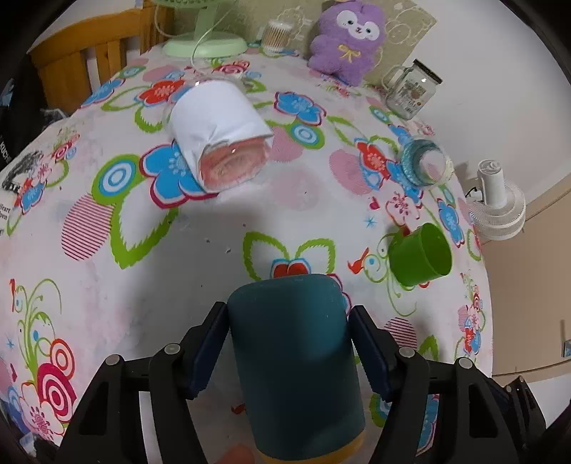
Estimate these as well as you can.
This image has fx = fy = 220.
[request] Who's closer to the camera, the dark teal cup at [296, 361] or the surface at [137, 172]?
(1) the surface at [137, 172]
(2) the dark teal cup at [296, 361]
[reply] (2) the dark teal cup at [296, 361]
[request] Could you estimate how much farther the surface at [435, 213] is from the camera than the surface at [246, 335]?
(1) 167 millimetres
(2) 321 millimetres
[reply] (1) 167 millimetres
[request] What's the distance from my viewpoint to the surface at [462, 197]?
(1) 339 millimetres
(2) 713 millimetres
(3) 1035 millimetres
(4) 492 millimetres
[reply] (1) 339 millimetres
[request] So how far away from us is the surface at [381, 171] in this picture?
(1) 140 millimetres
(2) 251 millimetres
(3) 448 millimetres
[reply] (2) 251 millimetres
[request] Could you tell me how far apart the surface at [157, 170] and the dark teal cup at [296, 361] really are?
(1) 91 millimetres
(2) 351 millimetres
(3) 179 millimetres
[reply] (3) 179 millimetres
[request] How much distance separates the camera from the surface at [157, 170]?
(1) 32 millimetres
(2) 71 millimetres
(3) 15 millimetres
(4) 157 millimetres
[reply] (4) 157 millimetres
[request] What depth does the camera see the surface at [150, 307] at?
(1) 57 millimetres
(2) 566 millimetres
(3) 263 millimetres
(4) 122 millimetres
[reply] (4) 122 millimetres
